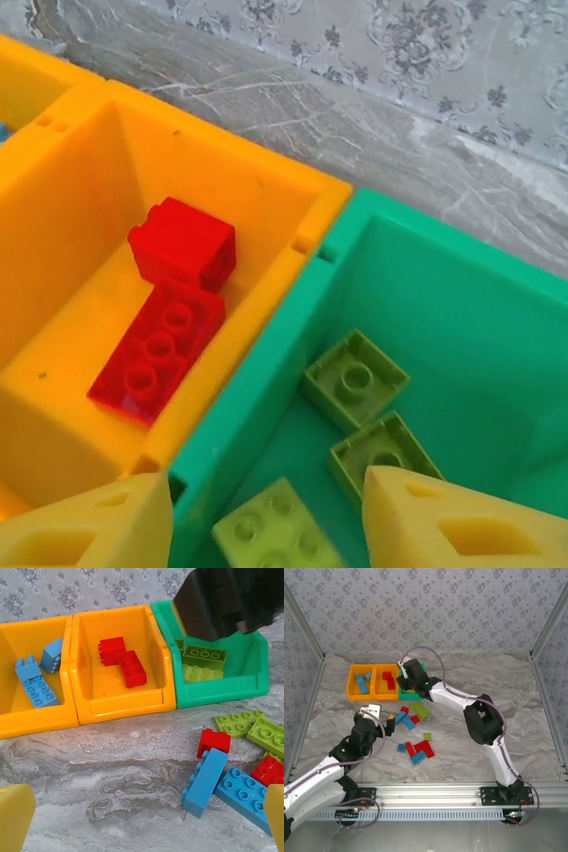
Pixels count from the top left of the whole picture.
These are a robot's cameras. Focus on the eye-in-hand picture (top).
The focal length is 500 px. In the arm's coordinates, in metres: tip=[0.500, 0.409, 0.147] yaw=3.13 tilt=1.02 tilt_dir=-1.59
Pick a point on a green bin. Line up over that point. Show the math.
Green bin: at (513, 330)
Spot straight below the gripper: (265, 553)
Error right in the picture ≈ 0.091 m
Error up in the picture ≈ 0.066 m
Picture right, in the arm's axes = (cos(yaw), sin(yaw)) = (cos(3.13), sin(3.13)) = (-1.000, 0.012)
Picture up, in the arm's axes = (-sin(yaw), cos(yaw)) = (-0.012, -1.000)
Move = error right × picture right + error up × picture up = 0.091 × (-1.000, 0.012) + 0.066 × (-0.012, -1.000) = (-0.092, -0.065) m
New position = tip + move = (0.500, 0.409) + (-0.092, -0.065) = (0.408, 0.344) m
Distance to move = √((-0.092)² + (-0.065)²) = 0.113 m
Lined up to begin with (within 0.02 m)? 0.113 ≥ 0.02, so no
